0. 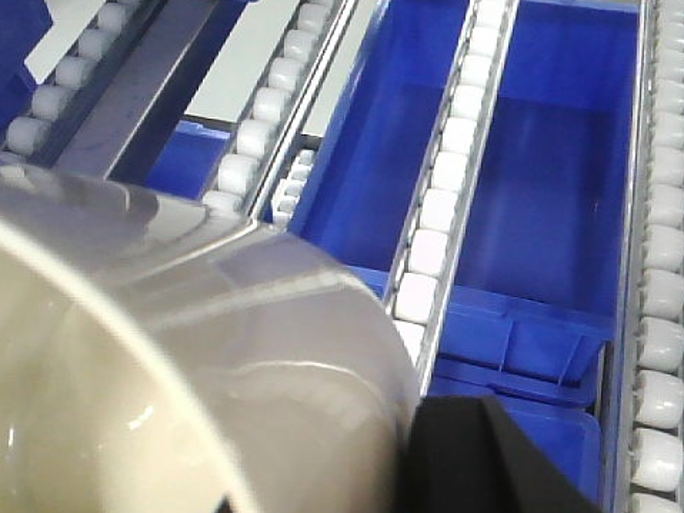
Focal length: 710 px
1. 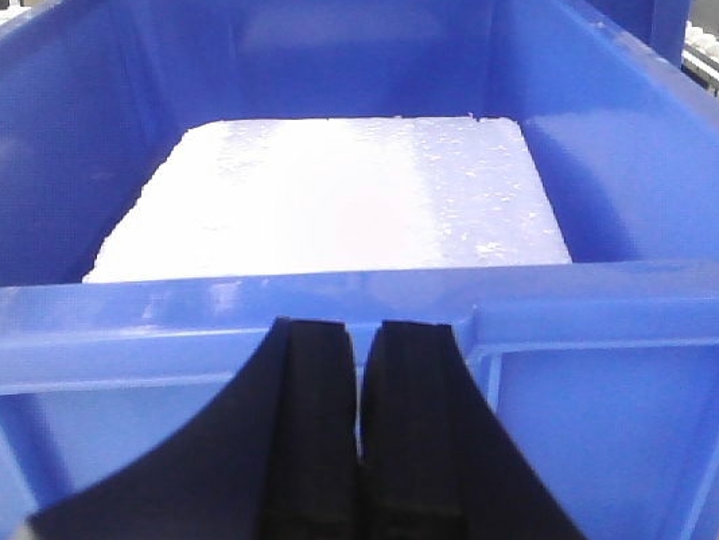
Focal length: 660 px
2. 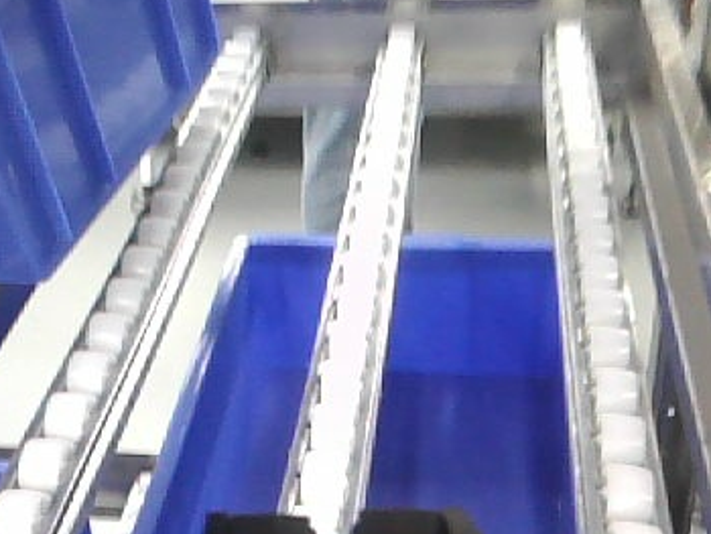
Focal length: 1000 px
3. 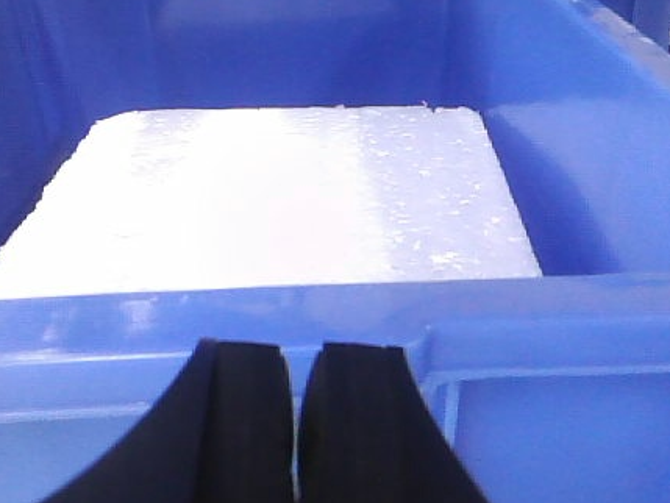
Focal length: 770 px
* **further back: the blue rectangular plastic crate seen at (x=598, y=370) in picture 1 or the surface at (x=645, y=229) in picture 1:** surface at (x=645, y=229) in picture 1
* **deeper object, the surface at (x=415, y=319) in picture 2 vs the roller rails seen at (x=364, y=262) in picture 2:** surface at (x=415, y=319) in picture 2
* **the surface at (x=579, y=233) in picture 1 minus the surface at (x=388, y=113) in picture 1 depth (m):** -0.237
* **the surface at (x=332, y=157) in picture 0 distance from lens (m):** 0.818
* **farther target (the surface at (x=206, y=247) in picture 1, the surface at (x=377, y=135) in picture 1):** surface at (x=377, y=135) in picture 1
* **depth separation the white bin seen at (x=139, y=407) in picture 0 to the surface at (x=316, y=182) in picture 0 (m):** 0.620
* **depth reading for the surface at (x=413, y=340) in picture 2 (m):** 1.066
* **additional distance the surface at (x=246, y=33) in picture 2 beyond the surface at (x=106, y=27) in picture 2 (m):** 0.312
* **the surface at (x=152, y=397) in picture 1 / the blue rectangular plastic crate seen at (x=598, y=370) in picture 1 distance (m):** 0.121
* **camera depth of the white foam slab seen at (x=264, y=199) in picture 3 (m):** 0.390
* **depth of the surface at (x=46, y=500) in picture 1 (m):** 0.204
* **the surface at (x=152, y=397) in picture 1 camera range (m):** 0.179
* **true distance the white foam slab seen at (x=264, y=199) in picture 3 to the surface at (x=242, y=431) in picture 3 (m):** 0.298
